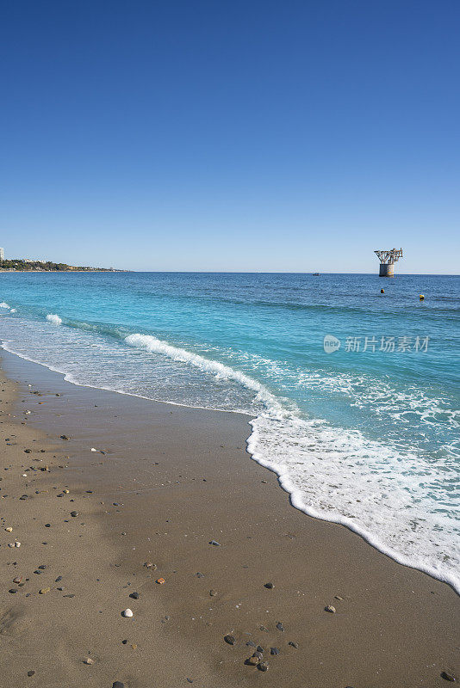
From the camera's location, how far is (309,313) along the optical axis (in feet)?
106

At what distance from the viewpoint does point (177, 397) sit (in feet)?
33.9

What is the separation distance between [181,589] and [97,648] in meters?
0.89

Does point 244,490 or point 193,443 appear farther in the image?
point 193,443

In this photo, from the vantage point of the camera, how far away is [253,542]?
4445 mm

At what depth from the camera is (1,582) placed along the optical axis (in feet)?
11.9

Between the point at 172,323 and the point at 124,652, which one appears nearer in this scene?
the point at 124,652

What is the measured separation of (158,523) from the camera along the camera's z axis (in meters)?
4.72

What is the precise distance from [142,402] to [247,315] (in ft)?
70.5

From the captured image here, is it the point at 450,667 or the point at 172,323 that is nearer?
the point at 450,667

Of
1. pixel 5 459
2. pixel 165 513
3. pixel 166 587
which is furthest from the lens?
pixel 5 459

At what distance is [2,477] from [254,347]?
1317 cm

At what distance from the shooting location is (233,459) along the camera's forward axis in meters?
6.68

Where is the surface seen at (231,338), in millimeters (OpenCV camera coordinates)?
(70, -304, 20078)

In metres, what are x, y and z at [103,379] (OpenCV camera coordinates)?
(-4.12, 1.17, 12.05)

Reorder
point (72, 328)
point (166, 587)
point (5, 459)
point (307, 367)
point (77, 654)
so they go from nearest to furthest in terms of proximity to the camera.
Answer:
1. point (77, 654)
2. point (166, 587)
3. point (5, 459)
4. point (307, 367)
5. point (72, 328)

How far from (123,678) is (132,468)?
139 inches

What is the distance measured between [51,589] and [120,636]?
922 mm

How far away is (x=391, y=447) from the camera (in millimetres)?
7316

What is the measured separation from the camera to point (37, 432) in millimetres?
7629

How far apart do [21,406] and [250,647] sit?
8.29 metres

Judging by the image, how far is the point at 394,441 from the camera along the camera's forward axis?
25.0ft

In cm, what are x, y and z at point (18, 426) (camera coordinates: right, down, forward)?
(-454, 177, 793)
